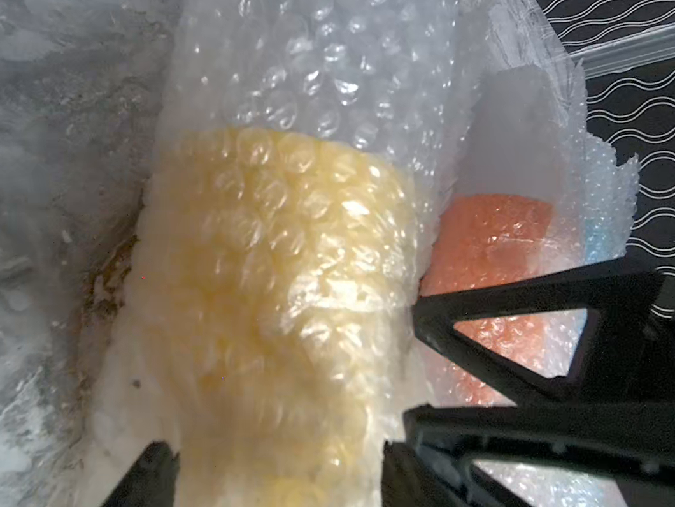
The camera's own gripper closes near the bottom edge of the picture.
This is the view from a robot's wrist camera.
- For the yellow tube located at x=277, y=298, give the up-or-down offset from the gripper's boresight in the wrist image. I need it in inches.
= 0.8 up
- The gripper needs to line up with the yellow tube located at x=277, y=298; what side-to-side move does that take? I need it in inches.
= 0.1 to the left
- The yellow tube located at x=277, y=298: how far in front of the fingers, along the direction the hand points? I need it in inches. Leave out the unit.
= 1.4
